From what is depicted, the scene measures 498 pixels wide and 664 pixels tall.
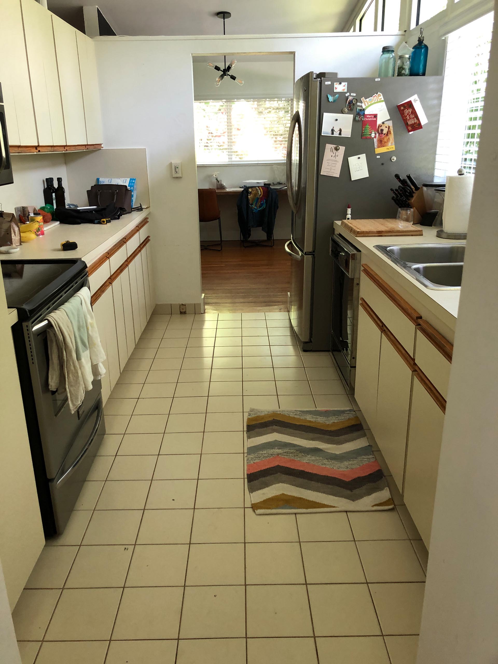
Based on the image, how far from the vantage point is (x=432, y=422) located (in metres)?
1.55

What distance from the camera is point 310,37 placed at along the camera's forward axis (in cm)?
367

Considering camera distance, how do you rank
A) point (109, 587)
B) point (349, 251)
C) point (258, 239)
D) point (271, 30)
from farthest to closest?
point (258, 239) → point (271, 30) → point (349, 251) → point (109, 587)

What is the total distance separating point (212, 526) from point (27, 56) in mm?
2421

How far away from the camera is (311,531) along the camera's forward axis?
188 cm

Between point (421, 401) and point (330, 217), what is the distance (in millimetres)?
1859

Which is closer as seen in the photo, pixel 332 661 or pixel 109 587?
pixel 332 661

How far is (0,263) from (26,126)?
3.00 ft

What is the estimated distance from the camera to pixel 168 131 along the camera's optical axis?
12.9 ft

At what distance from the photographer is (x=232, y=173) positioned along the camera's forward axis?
7516mm

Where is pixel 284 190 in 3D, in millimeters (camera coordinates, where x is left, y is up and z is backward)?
(-492, 1970, -7070)

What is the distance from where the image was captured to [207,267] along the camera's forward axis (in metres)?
6.06

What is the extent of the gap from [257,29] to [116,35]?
199 cm

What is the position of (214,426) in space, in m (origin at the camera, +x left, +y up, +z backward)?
(0.17, -0.48, -2.59)

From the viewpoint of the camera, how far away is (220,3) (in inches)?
187

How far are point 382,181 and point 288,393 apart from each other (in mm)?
1440

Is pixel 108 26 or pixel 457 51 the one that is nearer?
pixel 457 51

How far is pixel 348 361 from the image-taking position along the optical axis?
2.83 meters

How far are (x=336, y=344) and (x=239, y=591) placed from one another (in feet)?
6.13

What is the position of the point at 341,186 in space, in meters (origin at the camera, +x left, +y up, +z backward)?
(-0.58, 0.91, -3.16)

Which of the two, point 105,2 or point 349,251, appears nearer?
point 349,251

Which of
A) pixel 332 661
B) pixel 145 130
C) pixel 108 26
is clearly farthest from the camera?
pixel 108 26

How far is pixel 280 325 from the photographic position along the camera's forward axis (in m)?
4.04
